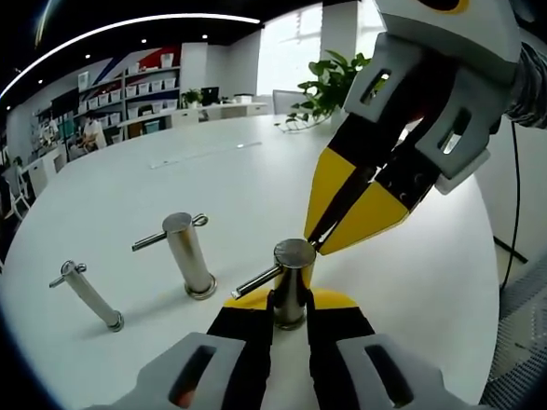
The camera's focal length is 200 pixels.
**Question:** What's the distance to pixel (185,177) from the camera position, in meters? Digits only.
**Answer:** 0.317

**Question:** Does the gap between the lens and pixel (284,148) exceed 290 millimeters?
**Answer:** yep

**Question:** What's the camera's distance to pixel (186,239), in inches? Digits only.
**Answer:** 4.1

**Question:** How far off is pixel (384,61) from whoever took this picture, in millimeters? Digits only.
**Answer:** 71

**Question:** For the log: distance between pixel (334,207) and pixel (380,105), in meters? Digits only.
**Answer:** 0.055

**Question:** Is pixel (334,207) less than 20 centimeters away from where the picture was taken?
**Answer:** yep

